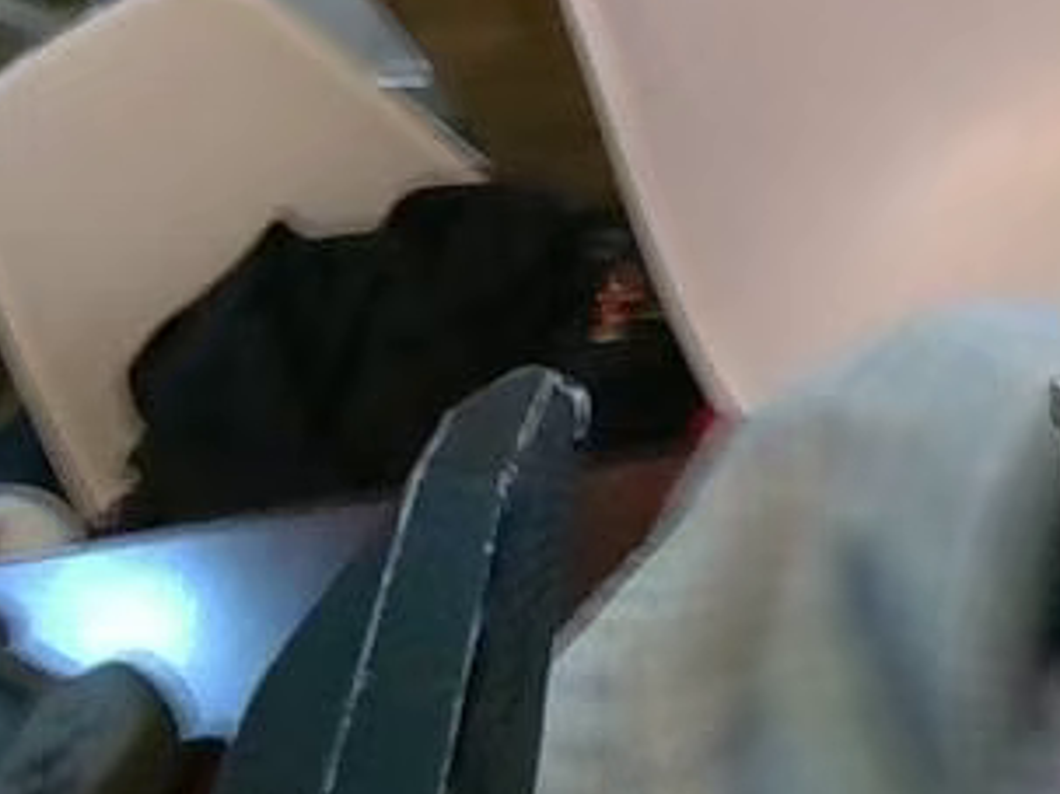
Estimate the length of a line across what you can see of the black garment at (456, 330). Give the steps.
True size ≈ 31.4 cm
Opposite edges: (130, 384), (638, 301)
Size in pixels = √((638 − 130)² + (384 − 301)²) = 515 px
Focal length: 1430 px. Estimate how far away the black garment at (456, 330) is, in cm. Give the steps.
Distance = focal length × true size / size in pixels = 1430 × 31.4 / 515 = 87.2 cm
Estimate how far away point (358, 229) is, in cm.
89.7
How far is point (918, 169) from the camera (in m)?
0.862
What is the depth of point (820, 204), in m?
0.839
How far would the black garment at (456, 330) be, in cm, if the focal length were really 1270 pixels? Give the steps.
Distance = focal length × true size / size in pixels = 1270 × 31.4 / 515 = 77.4 cm
